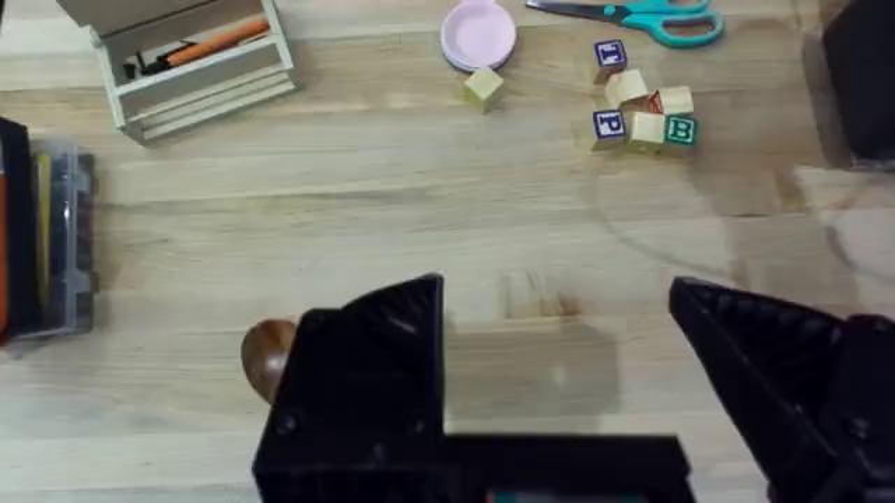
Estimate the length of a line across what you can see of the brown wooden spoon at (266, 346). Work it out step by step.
Real size ≈ 6.3 cm
Edge pixels: (253, 387), (274, 321)
Size in the image = √((274 - 253)² + (387 - 321)²) = 69 px
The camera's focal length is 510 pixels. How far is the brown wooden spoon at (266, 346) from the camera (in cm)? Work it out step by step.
Distance = focal length · real size / size in the image = 510 · 6.3 / 69 = 46.6 cm
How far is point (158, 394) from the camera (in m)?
0.49
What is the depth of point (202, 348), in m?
0.49
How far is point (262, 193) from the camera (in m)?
0.53
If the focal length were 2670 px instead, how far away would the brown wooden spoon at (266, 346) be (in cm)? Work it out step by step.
Distance = focal length · real size / size in the image = 2670 · 6.3 / 69 = 243.8 cm
